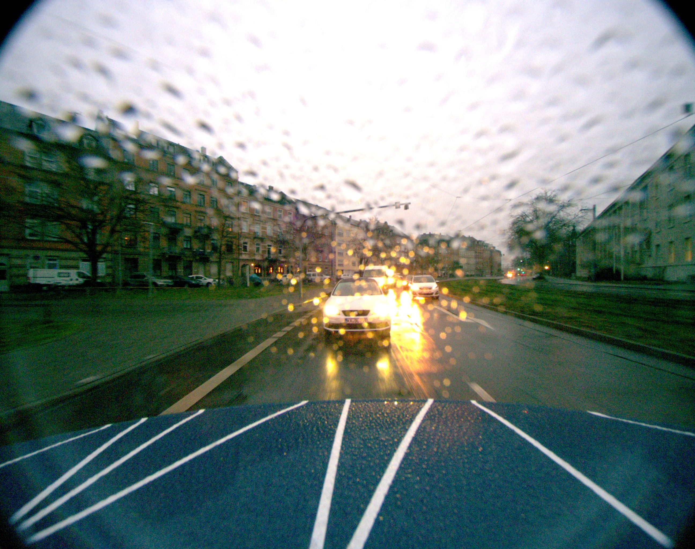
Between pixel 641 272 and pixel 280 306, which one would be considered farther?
pixel 641 272

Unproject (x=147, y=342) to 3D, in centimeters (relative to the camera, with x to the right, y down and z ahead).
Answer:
(-506, 163, 611)

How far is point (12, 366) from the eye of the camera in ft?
14.7

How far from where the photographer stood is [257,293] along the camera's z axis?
19.8 meters

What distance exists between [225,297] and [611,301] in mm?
21779

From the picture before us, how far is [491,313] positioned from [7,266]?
136 feet

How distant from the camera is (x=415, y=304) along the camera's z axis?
48.8 ft

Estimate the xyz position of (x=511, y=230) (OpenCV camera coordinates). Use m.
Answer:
(29.58, -8.48, 44.34)

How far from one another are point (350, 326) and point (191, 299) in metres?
13.0

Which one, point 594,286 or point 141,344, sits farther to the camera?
point 594,286

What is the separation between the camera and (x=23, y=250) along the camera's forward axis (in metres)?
24.4

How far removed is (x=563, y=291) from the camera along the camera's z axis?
18.3 m

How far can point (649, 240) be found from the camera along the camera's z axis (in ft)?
89.3

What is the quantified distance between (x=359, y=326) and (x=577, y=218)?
58.9m

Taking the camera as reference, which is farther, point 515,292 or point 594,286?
point 594,286

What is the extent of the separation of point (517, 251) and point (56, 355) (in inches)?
3153

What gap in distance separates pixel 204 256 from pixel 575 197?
200 ft

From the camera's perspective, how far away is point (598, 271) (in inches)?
1140

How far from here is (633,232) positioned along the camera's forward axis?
32644 mm

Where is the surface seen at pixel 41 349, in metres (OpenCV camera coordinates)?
(-6.75, 1.59, 5.36)

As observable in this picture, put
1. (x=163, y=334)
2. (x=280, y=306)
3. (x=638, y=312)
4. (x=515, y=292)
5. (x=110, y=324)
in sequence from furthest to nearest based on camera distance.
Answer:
(x=515, y=292) > (x=280, y=306) > (x=638, y=312) > (x=110, y=324) > (x=163, y=334)

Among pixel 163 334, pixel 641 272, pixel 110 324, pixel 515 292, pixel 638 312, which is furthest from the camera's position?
pixel 641 272

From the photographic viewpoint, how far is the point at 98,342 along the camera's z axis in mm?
6022
